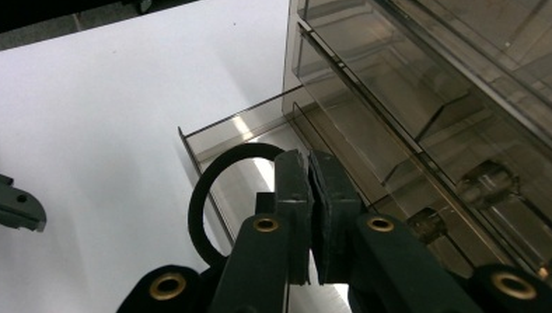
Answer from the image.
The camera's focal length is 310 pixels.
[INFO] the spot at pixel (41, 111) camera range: 19.5 cm.
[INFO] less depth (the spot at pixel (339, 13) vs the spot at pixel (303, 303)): The spot at pixel (339, 13).
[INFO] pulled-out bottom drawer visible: Yep.
